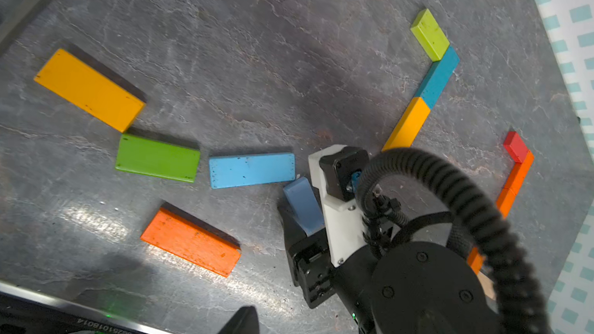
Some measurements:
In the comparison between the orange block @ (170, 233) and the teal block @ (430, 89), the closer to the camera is the orange block.
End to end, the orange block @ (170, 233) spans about 8.9 cm.
